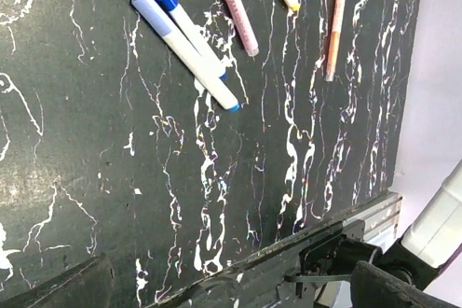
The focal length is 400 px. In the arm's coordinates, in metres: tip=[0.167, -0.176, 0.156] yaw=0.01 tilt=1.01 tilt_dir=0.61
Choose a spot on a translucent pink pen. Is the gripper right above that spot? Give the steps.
Translucent pink pen: pixel (242, 28)
Spot straight below the gripper: (32, 189)
Error right in the picture ≈ 0.187 m
Error up in the picture ≈ 0.091 m
Picture right, in the arm's axes = (cos(yaw), sin(yaw)) = (cos(0.01), sin(0.01)) = (1.000, 0.010)
Picture up, in the arm's axes = (-sin(yaw), cos(yaw)) = (-0.010, 1.000)
Move = error right × picture right + error up × picture up = 0.187 × (1.000, 0.010) + 0.091 × (-0.010, 1.000) = (0.186, 0.093) m
New position = tip + move = (0.167, -0.176) + (0.186, 0.093) = (0.353, -0.083) m
Distance to move = √(0.186² + 0.093²) = 0.208 m
Lined up (within 0.02 m)? 0.208 ≥ 0.02, so no
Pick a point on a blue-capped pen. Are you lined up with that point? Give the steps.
Blue-capped pen: pixel (179, 16)
Spot straight below the gripper: (32, 189)
Error right in the picture ≈ 0.118 m
Error up in the picture ≈ 0.097 m
Picture right, in the arm's axes = (cos(yaw), sin(yaw)) = (cos(0.01), sin(0.01)) = (1.000, 0.010)
Picture up, in the arm's axes = (-sin(yaw), cos(yaw)) = (-0.010, 1.000)
Move = error right × picture right + error up × picture up = 0.118 × (1.000, 0.010) + 0.097 × (-0.010, 1.000) = (0.117, 0.098) m
New position = tip + move = (0.167, -0.176) + (0.117, 0.098) = (0.284, -0.078) m
Distance to move = √(0.117² + 0.098²) = 0.153 m
Lined up (within 0.02 m)? 0.153 ≥ 0.02, so no
